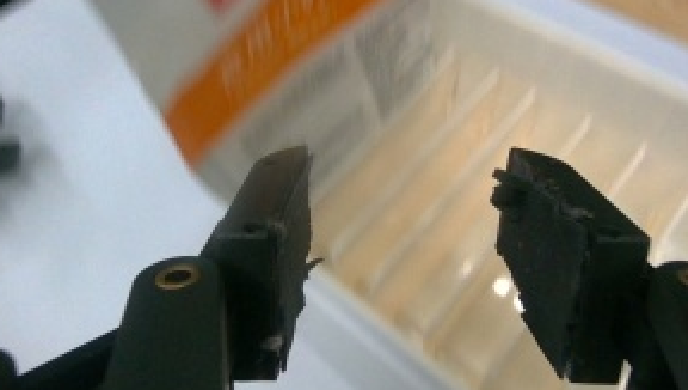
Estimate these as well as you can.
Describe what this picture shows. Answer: An open black two-jaw gripper with worn, ragged pads is held above a translucent ribbed plastic tray, with a blurry orange and grey printed item at the tray's edge and a white surface to the left.
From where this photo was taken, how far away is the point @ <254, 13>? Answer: 184 millimetres
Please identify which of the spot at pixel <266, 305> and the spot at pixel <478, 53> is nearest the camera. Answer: The spot at pixel <266, 305>
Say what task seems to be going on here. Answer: Moving an open gripper over a plastic tray
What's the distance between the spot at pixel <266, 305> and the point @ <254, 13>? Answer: 137 millimetres
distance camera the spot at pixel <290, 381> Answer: 264 millimetres
